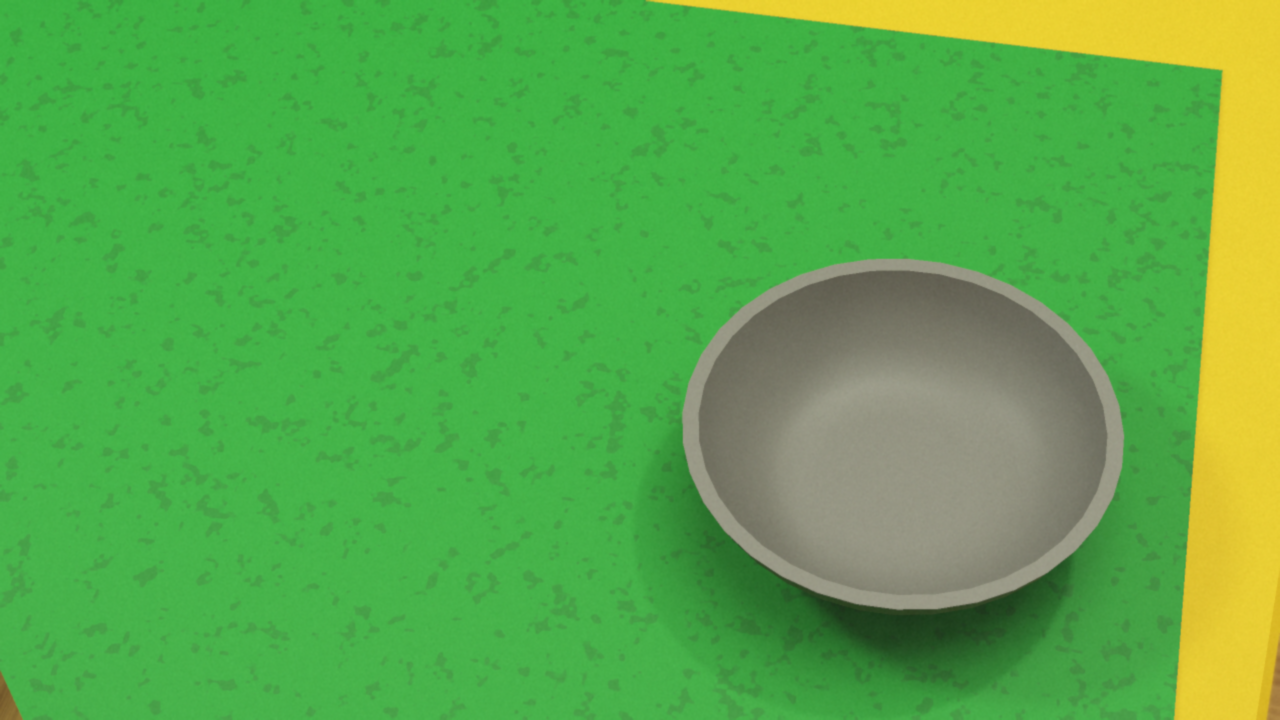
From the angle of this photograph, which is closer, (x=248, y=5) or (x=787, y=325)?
(x=787, y=325)

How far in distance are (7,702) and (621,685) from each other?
108 mm

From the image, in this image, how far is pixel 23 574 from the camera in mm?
448

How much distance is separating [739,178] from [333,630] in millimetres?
138

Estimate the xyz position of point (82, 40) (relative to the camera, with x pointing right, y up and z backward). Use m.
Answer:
(-0.128, 0.073, -0.540)

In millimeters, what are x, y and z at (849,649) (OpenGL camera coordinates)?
(39, -53, -432)

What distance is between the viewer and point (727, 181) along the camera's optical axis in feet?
1.663

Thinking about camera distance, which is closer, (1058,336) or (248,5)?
(1058,336)

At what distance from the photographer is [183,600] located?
0.443m

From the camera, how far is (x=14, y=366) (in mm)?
480

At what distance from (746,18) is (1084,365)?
137 millimetres

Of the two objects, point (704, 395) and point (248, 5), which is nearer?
point (704, 395)

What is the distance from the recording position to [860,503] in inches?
17.63

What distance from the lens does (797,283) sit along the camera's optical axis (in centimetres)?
45.9

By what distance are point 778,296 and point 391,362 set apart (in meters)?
0.081

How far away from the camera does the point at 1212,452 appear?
459mm

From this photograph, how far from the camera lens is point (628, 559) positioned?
0.446m

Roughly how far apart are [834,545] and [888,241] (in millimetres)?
81

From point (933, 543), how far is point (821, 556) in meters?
0.021

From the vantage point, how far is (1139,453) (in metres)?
0.458

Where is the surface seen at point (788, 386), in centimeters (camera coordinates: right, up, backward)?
(2.9, -0.5, -46.1)
